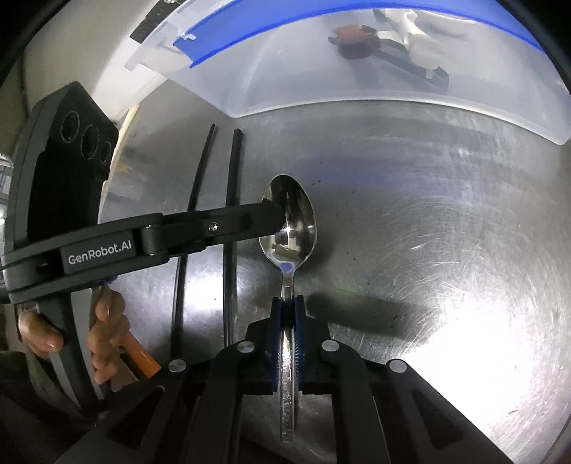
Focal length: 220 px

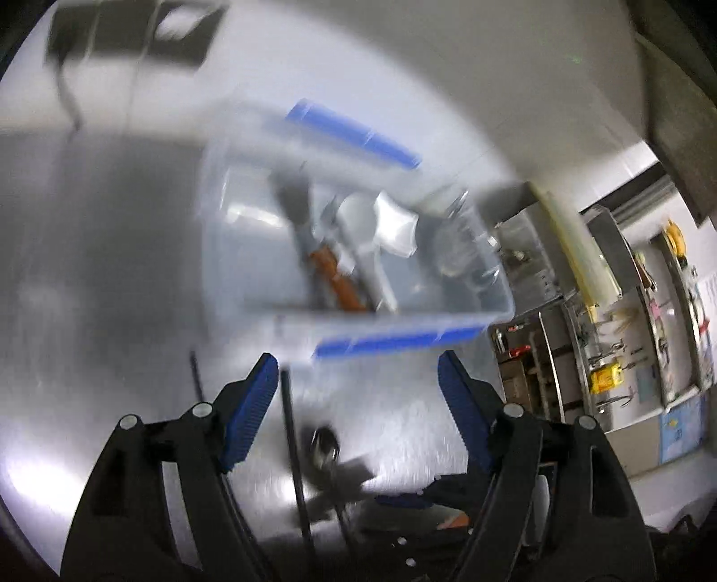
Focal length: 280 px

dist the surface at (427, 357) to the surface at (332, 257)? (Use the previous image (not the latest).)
Around 96 mm, point to point.
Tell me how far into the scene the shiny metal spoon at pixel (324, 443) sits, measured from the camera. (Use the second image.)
The shiny metal spoon at pixel (324, 443) sits about 271 mm away.
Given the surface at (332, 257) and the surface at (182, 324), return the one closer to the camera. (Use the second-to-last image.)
The nearer one is the surface at (332, 257).
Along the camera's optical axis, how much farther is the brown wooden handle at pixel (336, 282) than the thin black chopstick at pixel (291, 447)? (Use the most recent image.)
Roughly 107 mm farther from the camera.
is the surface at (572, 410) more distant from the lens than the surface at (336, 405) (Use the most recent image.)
Yes
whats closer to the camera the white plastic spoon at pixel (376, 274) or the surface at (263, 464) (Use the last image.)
The surface at (263, 464) is closer.
